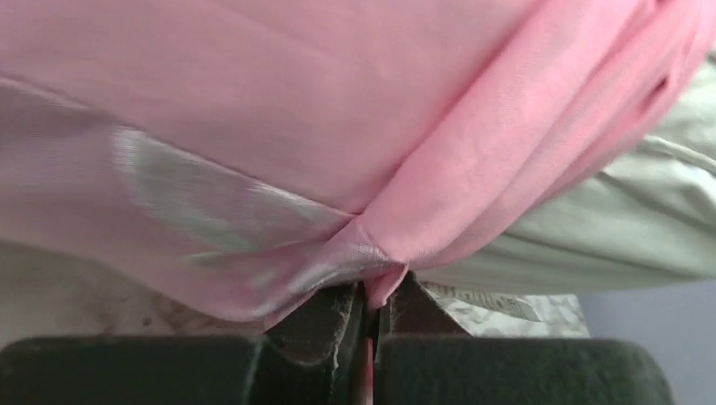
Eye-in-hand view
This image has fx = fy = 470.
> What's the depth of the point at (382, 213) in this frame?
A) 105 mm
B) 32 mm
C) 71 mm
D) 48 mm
A) 105 mm
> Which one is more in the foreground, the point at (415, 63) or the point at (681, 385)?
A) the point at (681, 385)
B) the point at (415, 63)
B) the point at (415, 63)
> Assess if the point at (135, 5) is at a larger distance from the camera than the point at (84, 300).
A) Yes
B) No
B) No
